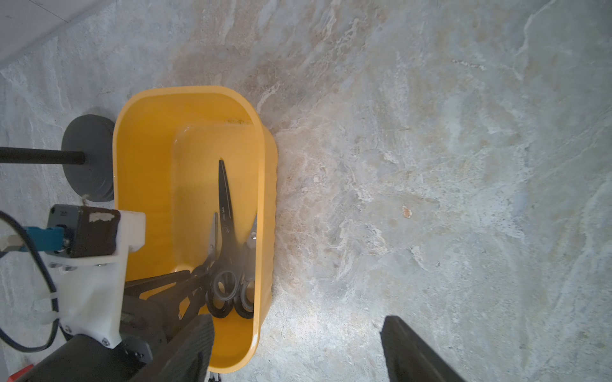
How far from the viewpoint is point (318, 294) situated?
24.4 centimetres

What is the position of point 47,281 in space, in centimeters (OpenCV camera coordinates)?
(-17.7, 5.2, 15.2)

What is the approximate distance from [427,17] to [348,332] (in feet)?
0.977

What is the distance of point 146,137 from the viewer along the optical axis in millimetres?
240

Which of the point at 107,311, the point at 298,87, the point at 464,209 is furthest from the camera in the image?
the point at 298,87

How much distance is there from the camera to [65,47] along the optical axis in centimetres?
31.7

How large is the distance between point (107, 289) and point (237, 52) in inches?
9.72

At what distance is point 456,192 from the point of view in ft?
0.647

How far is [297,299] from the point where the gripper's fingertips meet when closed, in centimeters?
16.5

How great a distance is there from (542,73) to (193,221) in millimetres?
366

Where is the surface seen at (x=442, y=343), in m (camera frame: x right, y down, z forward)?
(0.146, 0.131, 0.213)

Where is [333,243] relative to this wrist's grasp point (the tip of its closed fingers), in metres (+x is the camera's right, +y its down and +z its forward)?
(0.039, -0.009, 0.138)

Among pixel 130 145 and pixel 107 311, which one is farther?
pixel 130 145

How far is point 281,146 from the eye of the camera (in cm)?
23.9

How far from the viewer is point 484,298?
199 millimetres

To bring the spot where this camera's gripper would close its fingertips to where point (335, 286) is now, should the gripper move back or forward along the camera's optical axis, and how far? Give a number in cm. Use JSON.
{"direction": "forward", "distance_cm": 14.2}

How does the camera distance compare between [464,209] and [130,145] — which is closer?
[464,209]

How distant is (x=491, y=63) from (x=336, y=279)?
0.230 meters

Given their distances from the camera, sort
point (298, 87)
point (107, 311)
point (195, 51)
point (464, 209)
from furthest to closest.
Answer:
1. point (195, 51)
2. point (298, 87)
3. point (464, 209)
4. point (107, 311)

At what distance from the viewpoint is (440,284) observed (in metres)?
0.208

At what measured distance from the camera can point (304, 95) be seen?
0.744ft

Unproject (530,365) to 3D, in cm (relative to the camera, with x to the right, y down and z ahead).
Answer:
(21.3, 13.7, 19.4)

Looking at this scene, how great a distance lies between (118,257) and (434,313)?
28.6 cm

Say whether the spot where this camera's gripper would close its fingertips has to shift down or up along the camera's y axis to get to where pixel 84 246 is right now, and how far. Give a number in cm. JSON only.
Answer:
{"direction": "up", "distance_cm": 2.2}

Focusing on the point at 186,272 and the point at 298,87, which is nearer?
the point at 298,87

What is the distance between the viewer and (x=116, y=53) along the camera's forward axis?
291mm

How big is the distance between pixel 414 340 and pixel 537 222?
0.199m
